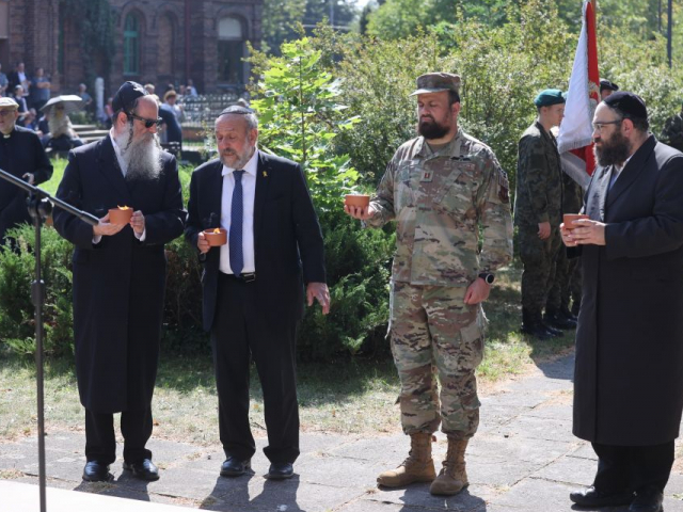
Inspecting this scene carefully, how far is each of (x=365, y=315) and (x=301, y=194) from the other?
2750 millimetres

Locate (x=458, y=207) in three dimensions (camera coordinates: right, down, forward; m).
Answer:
(0.59, -0.25, 5.66)

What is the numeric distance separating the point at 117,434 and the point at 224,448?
1.14m

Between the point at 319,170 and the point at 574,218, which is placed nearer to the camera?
the point at 574,218

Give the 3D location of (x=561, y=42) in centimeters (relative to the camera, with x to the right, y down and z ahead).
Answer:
(294, -285, 1488)

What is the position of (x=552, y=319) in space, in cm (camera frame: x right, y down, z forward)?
(195, 59, 1035)

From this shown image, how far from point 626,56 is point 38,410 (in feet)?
51.1

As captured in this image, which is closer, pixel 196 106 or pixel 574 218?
pixel 574 218

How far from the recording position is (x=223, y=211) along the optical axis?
20.0 ft

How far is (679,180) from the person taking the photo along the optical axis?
5.21 metres

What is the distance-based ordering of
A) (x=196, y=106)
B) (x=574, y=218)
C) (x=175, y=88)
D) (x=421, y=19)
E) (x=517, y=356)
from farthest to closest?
(x=175, y=88) > (x=196, y=106) > (x=421, y=19) > (x=517, y=356) > (x=574, y=218)

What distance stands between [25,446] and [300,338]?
2.40 metres

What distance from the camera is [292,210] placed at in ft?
20.2

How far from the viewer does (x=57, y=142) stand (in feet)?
55.0

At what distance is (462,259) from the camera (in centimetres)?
565

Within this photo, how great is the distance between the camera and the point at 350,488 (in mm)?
5844

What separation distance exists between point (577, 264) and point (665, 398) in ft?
16.9

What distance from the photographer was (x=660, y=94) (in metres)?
16.5

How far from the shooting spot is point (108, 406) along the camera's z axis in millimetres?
6028

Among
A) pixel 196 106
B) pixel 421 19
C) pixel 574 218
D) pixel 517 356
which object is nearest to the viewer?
pixel 574 218

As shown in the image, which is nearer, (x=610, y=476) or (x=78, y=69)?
(x=610, y=476)

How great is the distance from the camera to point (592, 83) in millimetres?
9003

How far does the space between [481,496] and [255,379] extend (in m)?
3.06
